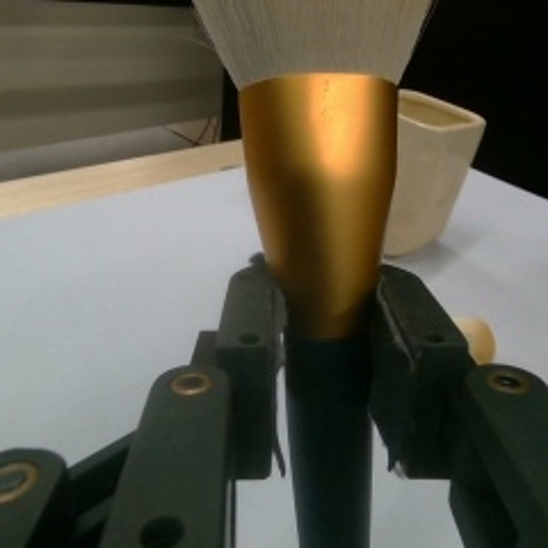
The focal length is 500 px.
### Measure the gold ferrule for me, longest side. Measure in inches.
1.6 inches.

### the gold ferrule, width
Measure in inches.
0.8 inches.

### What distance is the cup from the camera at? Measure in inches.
12.8 inches.

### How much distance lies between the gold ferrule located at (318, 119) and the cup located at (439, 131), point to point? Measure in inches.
11.1 inches.

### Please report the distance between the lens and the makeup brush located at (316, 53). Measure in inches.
2.8 inches.

